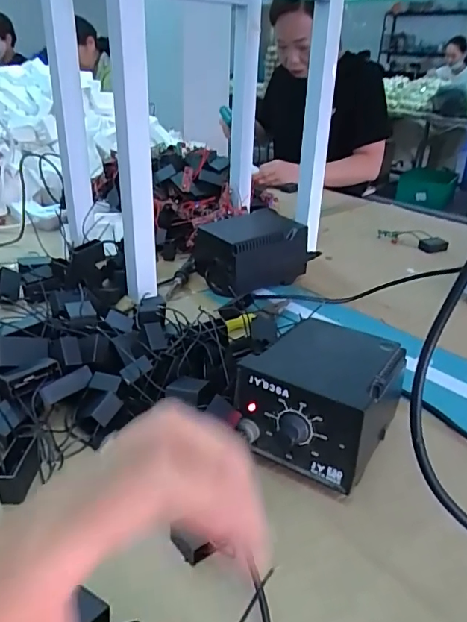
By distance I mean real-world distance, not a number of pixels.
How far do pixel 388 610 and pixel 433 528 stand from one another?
79 millimetres

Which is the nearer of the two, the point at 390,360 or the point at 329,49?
the point at 390,360

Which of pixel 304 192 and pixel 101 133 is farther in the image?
pixel 101 133

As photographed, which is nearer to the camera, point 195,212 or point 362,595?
point 362,595

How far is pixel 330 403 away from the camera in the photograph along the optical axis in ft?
1.24

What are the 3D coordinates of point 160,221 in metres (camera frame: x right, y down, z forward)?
(-0.131, -0.161, 0.887)

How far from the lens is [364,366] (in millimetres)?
419

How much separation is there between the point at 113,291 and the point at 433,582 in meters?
0.50

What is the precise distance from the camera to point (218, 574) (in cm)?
15.9

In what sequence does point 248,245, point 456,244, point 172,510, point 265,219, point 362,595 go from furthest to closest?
point 456,244, point 265,219, point 248,245, point 362,595, point 172,510

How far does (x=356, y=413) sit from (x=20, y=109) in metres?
1.16

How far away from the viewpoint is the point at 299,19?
1.27m

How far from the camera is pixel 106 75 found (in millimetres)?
2399

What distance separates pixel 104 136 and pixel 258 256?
0.68 metres

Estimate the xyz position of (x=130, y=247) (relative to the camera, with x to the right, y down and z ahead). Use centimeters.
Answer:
(-18.5, -11.5, 89.0)

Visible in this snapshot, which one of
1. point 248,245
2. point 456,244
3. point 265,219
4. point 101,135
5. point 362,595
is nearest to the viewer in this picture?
point 362,595

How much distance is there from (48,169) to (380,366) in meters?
0.86

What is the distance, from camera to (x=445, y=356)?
591 mm

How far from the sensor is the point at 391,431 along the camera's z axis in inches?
18.42

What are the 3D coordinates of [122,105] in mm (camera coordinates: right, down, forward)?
(-191, -354, 855)

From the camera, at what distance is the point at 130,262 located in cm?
90.4

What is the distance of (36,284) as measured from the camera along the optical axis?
687 mm

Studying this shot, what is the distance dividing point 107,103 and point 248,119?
572mm
